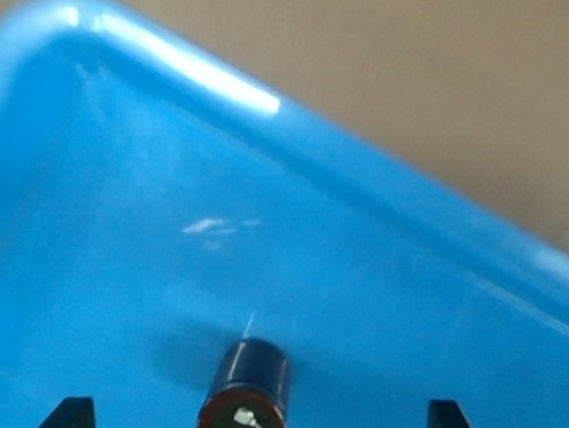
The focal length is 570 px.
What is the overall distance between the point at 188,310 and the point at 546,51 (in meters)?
0.174

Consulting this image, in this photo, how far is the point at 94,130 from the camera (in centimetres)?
22.5

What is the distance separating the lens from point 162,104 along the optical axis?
0.729 feet

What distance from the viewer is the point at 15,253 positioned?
0.768 ft

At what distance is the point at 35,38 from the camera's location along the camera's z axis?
194 millimetres

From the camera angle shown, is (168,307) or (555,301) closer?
(555,301)

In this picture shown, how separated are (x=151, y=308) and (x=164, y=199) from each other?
0.151 ft

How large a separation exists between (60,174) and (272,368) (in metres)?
0.114

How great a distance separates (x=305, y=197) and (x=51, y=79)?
0.105 m

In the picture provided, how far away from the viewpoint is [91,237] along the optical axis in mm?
232

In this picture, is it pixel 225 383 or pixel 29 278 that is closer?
pixel 225 383

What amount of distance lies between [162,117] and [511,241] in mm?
139

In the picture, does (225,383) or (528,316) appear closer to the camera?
(225,383)

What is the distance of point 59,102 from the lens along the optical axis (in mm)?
218

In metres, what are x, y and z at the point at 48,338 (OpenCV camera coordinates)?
(-0.099, 0.052, 0.239)

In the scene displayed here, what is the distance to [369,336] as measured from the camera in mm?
232

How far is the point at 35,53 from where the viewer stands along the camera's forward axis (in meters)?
0.197

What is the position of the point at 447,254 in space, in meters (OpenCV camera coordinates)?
(0.064, 0.016, 0.221)

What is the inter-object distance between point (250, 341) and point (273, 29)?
0.125 metres

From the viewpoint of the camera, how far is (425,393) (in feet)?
0.767

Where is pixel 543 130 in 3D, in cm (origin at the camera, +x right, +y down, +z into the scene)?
(10.1, -3.2, 21.7)
